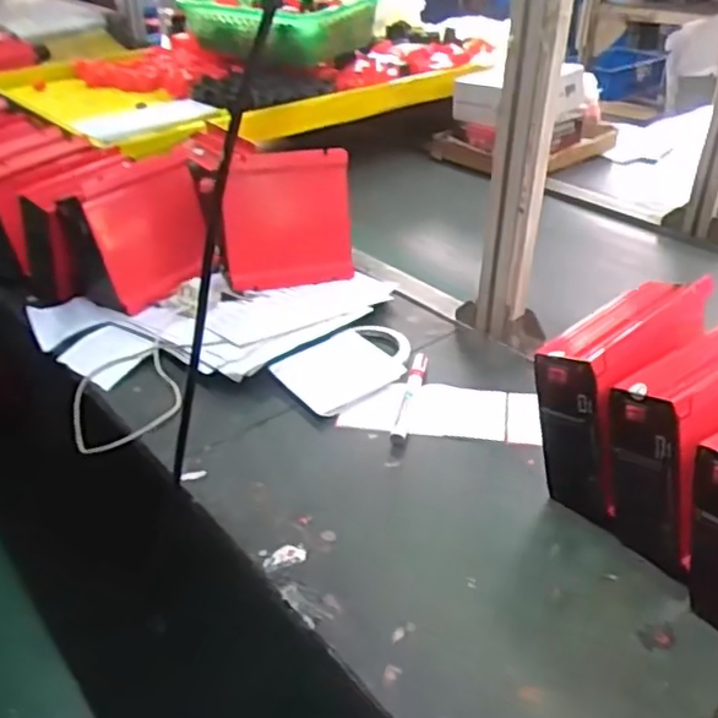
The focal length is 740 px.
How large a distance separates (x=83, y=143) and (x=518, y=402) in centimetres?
70.8

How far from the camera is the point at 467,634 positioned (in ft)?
1.78

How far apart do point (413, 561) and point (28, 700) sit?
34.34 inches

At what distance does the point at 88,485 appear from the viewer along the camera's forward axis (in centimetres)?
119.2

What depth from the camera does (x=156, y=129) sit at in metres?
1.09

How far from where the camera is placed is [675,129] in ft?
5.03

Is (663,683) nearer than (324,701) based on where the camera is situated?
Yes

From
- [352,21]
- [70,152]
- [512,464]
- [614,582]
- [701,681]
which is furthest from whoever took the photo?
[352,21]

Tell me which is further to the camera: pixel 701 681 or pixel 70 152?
pixel 70 152

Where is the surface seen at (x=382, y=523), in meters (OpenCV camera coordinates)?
(0.021, 0.144, 0.649)

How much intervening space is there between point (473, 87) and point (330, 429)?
818mm

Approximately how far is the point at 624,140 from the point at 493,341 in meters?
0.85

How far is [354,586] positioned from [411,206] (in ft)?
3.44

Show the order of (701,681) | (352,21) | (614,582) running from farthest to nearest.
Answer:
(352,21)
(614,582)
(701,681)

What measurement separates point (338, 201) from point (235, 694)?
0.85 metres

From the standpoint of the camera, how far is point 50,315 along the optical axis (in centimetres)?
90.7

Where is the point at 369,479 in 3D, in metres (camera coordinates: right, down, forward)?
(0.010, 0.110, 0.677)

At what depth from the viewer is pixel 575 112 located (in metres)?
1.35

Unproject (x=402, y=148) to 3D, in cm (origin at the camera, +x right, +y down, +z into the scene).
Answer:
(8.4, -40.6, 143.2)

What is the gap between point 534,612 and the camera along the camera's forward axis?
0.55m

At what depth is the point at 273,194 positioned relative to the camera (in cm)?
95.0

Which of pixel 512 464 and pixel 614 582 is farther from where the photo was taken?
pixel 512 464

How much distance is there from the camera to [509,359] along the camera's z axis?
2.757 feet
